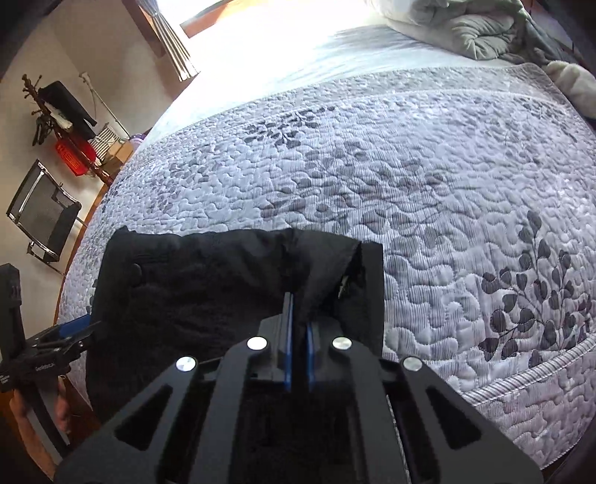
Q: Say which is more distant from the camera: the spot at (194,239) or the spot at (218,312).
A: the spot at (194,239)
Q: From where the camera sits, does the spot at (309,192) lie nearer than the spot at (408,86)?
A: yes
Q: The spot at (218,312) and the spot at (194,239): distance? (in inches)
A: 2.5 in
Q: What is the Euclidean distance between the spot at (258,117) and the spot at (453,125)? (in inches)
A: 15.4 in
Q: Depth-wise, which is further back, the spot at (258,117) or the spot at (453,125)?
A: the spot at (258,117)
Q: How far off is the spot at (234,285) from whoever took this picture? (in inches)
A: 5.0 in
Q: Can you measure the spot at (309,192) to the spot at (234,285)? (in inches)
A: 6.7 in
